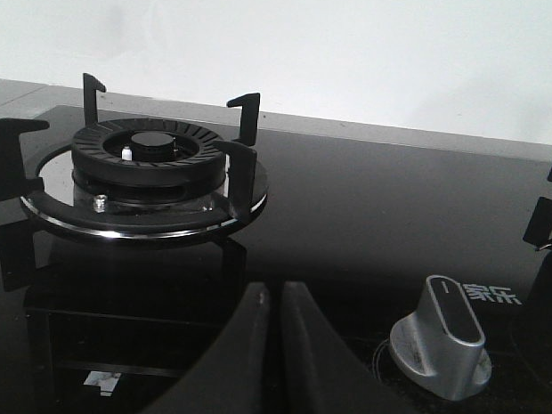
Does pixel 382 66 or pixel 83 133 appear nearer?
pixel 83 133

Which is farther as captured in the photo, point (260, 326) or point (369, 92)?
point (369, 92)

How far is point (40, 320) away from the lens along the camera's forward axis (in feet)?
0.65

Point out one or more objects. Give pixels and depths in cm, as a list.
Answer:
- silver knob [442, 340]: 18.2 cm

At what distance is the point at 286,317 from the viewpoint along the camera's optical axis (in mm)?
100

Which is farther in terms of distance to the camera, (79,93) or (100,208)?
(79,93)

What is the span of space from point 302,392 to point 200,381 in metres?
0.02

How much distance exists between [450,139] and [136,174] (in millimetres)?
433

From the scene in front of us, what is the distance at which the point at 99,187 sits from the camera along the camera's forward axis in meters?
0.28

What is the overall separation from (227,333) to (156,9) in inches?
20.64

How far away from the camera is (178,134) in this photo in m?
0.35

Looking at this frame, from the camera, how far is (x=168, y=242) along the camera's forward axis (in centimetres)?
26.6

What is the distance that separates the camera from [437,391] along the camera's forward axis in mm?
184

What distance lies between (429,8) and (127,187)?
435 mm

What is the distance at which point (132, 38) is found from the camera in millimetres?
535

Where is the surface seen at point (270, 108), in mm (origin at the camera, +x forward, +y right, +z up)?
(578, -8, 131)

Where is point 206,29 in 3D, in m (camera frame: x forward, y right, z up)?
(0.531, -0.085, 0.217)

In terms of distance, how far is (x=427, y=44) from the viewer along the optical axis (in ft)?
1.79
